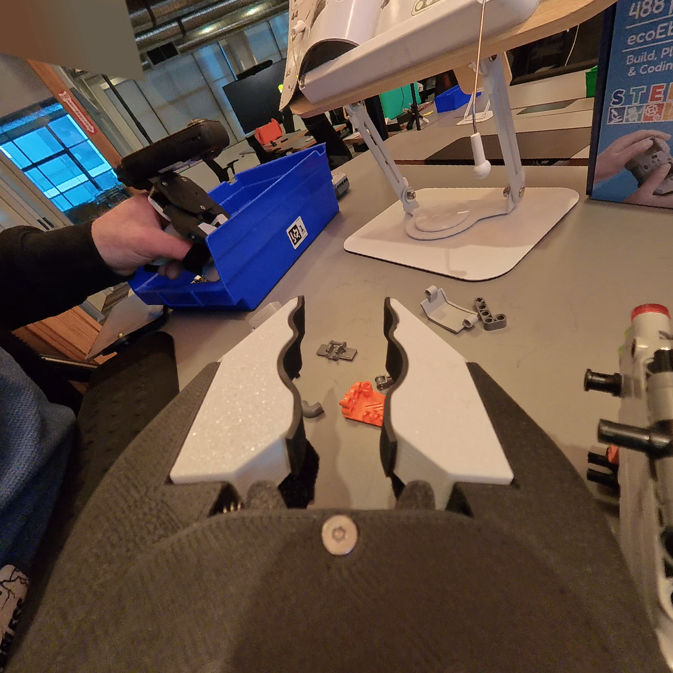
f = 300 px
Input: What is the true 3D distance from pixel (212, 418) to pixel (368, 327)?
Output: 20.5 cm.
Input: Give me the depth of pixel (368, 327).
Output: 26.9 cm.
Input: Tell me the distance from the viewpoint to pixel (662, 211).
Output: 23.4 cm.
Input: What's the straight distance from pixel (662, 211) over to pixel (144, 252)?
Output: 49.9 cm.
